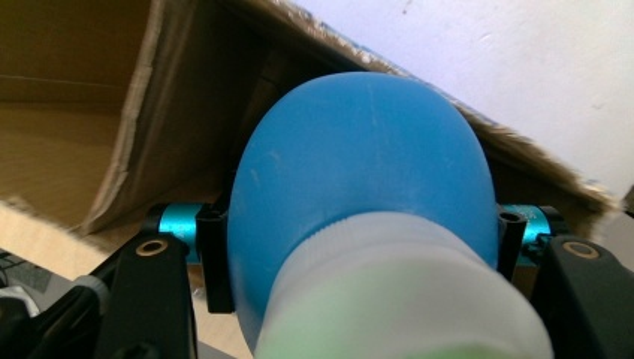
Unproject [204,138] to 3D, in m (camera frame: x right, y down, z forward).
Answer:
(-0.064, -0.023, 0.187)

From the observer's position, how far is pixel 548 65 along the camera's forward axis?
0.780 feet

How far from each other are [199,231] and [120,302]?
1.24 inches

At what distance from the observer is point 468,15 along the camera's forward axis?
0.771 ft

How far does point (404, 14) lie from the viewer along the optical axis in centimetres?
23.9

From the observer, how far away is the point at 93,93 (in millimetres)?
221

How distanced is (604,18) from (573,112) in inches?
2.59

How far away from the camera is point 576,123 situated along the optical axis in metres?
0.246

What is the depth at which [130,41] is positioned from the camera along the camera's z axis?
0.235m

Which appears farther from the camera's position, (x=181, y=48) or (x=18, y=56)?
(x=18, y=56)

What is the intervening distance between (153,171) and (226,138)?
4.20 inches

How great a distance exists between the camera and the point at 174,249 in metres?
0.083

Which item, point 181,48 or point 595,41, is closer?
point 181,48

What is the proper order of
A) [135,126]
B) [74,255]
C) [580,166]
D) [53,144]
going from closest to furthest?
1. [135,126]
2. [53,144]
3. [580,166]
4. [74,255]

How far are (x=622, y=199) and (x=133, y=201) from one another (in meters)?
0.343

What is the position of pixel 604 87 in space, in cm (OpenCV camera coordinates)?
(21.4, -6.7, 23.8)

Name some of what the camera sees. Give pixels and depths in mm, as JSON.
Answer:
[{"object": "blue bottle", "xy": [358, 172], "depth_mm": 82}]

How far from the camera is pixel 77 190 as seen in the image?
13.4cm
